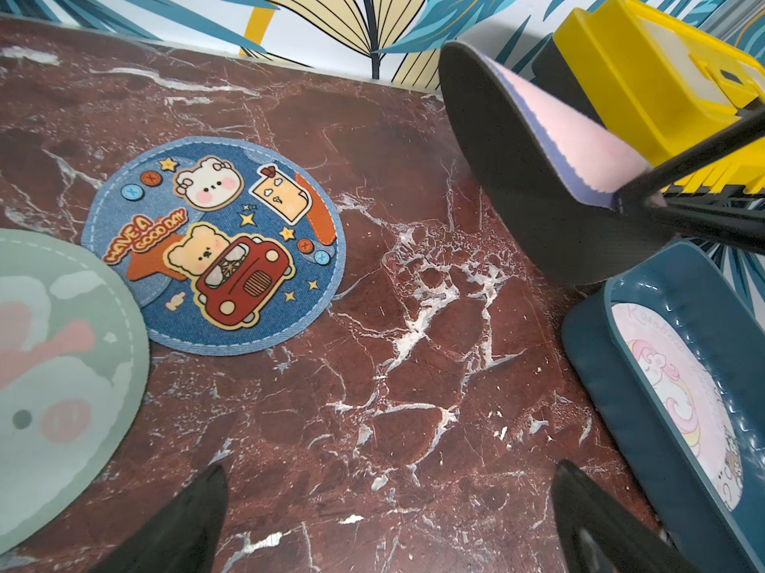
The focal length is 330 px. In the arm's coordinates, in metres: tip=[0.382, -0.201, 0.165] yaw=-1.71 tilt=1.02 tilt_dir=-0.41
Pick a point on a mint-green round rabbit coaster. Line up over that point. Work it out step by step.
Mint-green round rabbit coaster: pixel (19, 384)
Going straight down, the gripper lands at: (300, 476)
Offset right in the image ≈ -0.158 m
Offset up in the image ≈ 0.041 m
Image right, in the arm's axes = (cos(yaw), sin(yaw)) = (cos(-1.71), sin(-1.71)) = (-0.139, -0.990)
Image up, in the arm's axes = (-sin(yaw), cos(yaw)) = (0.990, -0.139)
Move = offset right * image right + offset up * image up = -0.158 * (-0.139, -0.990) + 0.041 * (0.990, -0.139) = (0.063, 0.151) m
Target = tip + move = (0.382, -0.201) + (0.063, 0.151) = (0.445, -0.050) m
Distance to move = sqrt(0.063^2 + 0.151^2) = 0.164 m
Lined up before the move (within 0.02 m)? 0.164 >= 0.02, so no
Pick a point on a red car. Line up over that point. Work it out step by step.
Red car: pixel (249, 280)
Going straight down, the gripper lands at: (300, 476)
Offset right in the image ≈ -0.055 m
Offset up in the image ≈ 0.123 m
Image right, in the arm's axes = (cos(yaw), sin(yaw)) = (cos(-1.71), sin(-1.71)) = (-0.139, -0.990)
Image up, in the arm's axes = (-sin(yaw), cos(yaw)) = (0.990, -0.139)
Move = offset right * image right + offset up * image up = -0.055 * (-0.139, -0.990) + 0.123 * (0.990, -0.139) = (0.129, 0.037) m
Target = tip + move = (0.382, -0.201) + (0.129, 0.037) = (0.511, -0.164) m
Distance to move = sqrt(0.129^2 + 0.037^2) = 0.134 m
Lined up before the move (within 0.02 m)? 0.134 >= 0.02, so no
